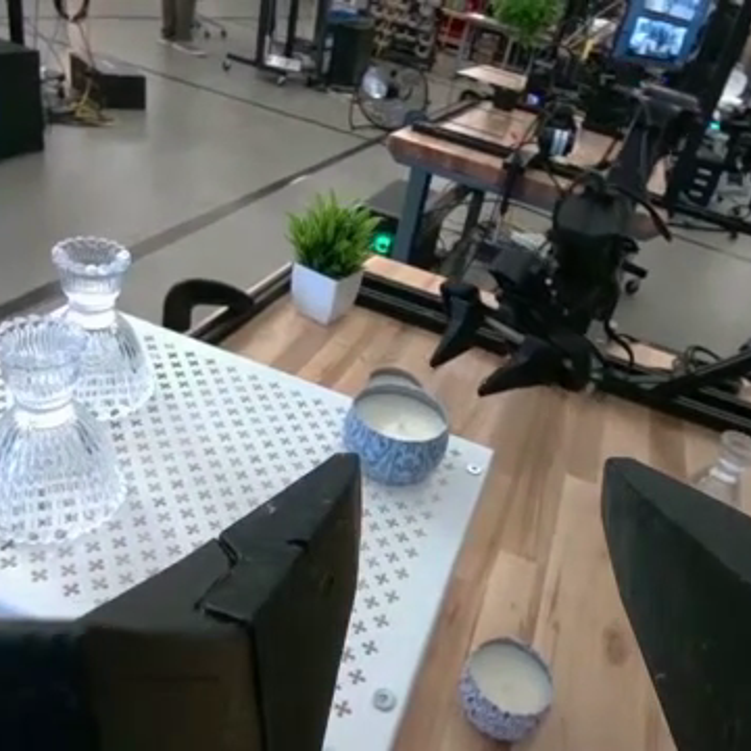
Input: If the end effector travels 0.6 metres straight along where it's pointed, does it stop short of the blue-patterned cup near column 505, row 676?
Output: No
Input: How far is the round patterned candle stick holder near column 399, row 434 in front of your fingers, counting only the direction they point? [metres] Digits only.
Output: 0.255
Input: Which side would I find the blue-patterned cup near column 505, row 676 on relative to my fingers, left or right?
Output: right
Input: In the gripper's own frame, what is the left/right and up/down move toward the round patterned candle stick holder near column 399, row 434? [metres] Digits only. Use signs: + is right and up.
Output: -0.025, -0.104
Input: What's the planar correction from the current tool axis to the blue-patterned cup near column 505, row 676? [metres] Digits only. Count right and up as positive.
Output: 0.044, -0.283
